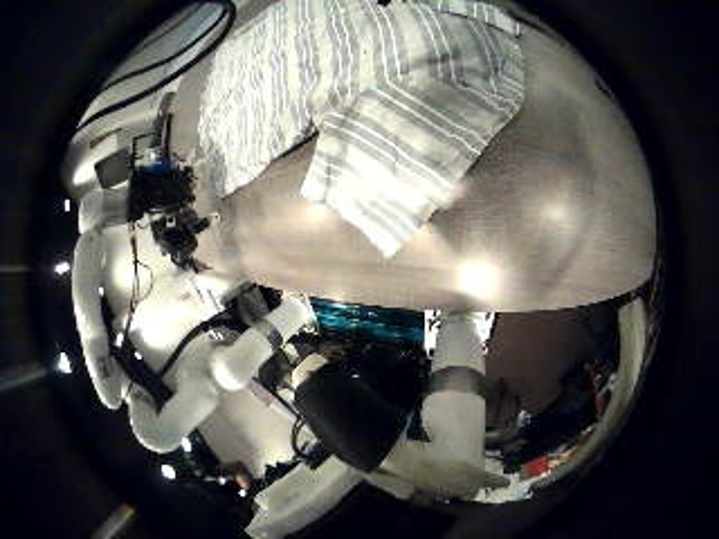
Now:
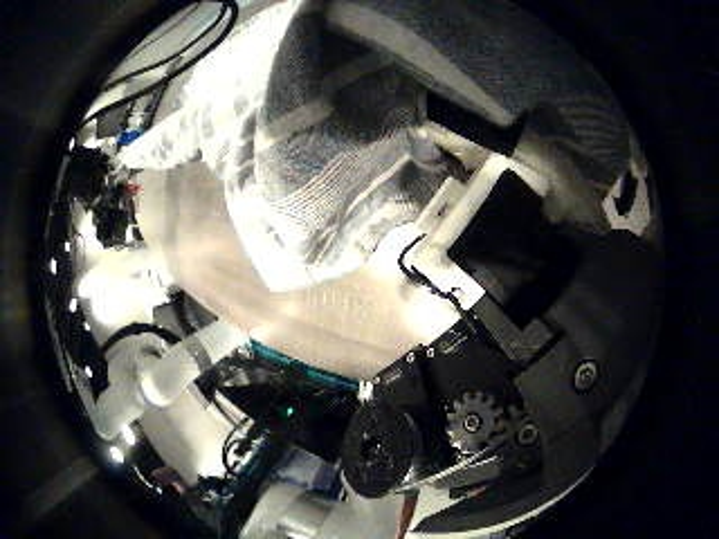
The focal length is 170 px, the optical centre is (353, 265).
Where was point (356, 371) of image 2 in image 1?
[424, 300]
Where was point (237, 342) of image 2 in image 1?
[304, 318]
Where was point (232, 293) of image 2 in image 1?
[304, 260]
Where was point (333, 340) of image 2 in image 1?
[402, 272]
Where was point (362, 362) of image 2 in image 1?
[430, 288]
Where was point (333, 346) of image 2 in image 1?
[403, 279]
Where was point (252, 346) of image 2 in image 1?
[318, 320]
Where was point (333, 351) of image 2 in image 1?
[403, 284]
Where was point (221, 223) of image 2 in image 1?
[287, 202]
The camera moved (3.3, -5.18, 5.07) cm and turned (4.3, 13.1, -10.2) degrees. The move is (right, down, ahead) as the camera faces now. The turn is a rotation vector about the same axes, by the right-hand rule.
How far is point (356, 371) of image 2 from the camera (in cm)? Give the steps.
Match in image 1: (424, 300)
Lens distortion: too large to triangulate
Depth by eye: about 19.0 cm
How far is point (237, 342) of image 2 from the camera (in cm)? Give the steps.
Match in image 1: (304, 318)
Lens distortion: too large to triangulate
Depth by eye: about 38.5 cm
